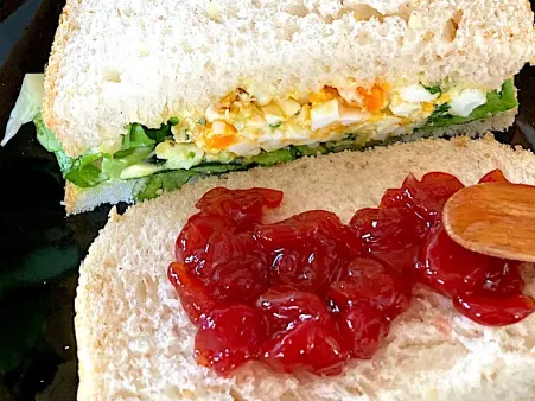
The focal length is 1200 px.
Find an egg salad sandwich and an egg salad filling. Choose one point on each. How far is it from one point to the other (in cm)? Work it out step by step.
Egg salad sandwich: pixel (280, 19), depth: about 27.4 cm
Egg salad filling: pixel (260, 132), depth: about 28.1 cm
Difference in the image plane: about 2.7 cm
Depth difference = 28.1 - 27.4 = 0.7 cm
Distance = sqrt(difference in the image plane^2 + depth difference^2) = sqrt(2.7^2 + 0.7^2) = 2.8 cm
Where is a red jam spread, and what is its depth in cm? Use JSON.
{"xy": [326, 277], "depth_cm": 24.6}
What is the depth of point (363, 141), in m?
0.29
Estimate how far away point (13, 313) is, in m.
0.26
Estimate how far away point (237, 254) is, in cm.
24.9
